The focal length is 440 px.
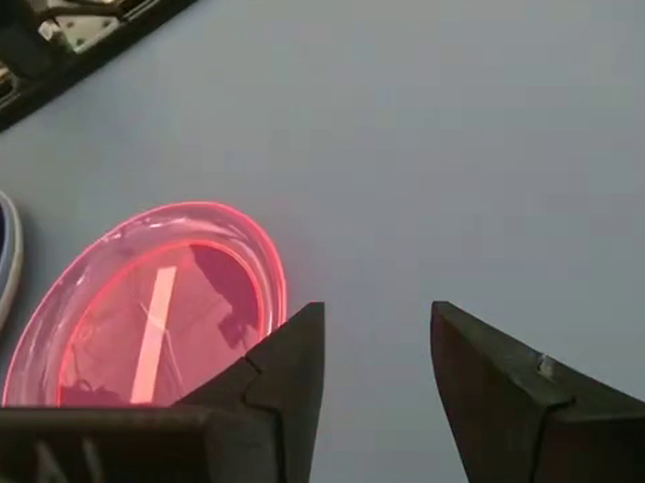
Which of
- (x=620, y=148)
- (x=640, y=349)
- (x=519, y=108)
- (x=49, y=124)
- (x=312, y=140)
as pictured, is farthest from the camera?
(x=49, y=124)

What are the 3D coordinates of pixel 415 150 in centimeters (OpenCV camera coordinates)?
(5.0, -4.9, 23.1)

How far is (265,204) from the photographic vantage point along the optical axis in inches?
9.63

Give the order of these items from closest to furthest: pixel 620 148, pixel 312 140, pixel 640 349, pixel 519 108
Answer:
1. pixel 640 349
2. pixel 620 148
3. pixel 519 108
4. pixel 312 140

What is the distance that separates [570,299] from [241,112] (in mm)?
233

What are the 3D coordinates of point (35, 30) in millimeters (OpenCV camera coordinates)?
(-253, -187, 386)

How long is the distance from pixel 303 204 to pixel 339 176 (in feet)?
0.084

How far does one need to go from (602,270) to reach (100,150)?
0.334 meters

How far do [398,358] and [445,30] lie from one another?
219mm

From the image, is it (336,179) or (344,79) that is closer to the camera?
(336,179)

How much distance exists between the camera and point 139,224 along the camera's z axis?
0.259 m

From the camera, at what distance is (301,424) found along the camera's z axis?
74 millimetres

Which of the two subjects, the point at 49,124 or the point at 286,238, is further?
the point at 49,124

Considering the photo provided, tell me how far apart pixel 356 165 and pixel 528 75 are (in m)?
0.107

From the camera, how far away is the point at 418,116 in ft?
0.800

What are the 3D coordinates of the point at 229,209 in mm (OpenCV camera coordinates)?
(-52, -18, 245)

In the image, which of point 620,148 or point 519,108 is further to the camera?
point 519,108

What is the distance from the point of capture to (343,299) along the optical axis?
0.643 feet

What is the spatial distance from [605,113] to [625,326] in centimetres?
11.0

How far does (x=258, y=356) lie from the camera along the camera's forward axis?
0.243 feet

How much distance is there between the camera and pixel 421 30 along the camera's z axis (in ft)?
0.941

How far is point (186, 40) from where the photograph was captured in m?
0.388

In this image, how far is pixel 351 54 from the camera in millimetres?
297
